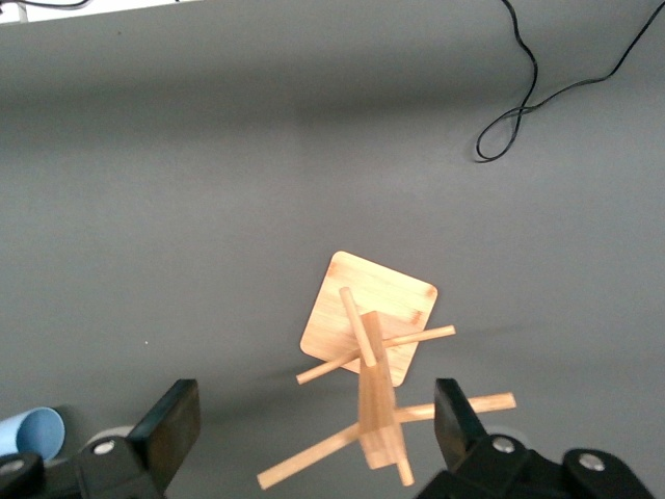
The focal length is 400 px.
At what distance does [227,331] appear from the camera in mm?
614

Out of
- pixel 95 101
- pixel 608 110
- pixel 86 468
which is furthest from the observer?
pixel 95 101

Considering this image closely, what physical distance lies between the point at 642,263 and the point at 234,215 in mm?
602

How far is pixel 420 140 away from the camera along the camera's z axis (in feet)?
1.916

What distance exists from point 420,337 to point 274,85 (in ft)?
1.353

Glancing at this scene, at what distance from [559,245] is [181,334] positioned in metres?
0.581

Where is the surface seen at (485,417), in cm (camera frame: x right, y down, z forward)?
(22.6, 25.0, 60.2)

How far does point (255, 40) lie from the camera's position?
589mm

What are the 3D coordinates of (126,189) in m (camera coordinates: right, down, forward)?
(-0.320, -0.094, 0.610)

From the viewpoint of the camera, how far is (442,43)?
57.6cm

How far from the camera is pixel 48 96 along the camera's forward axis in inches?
23.97

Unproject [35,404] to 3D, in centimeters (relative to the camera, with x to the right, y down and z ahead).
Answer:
(-48.1, 24.7, 63.8)

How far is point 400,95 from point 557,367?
1.520ft

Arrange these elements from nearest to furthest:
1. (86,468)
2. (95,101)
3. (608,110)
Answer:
(86,468) → (608,110) → (95,101)

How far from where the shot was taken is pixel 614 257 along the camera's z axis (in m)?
0.579

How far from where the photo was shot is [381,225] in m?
0.593

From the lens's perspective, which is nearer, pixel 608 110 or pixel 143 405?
pixel 608 110

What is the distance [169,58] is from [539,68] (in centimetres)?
54.2

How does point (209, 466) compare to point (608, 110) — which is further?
point (209, 466)

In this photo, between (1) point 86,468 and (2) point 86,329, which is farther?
(2) point 86,329

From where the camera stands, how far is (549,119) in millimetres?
573

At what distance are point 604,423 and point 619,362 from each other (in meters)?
0.095

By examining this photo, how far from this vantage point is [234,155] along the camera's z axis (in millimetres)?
599
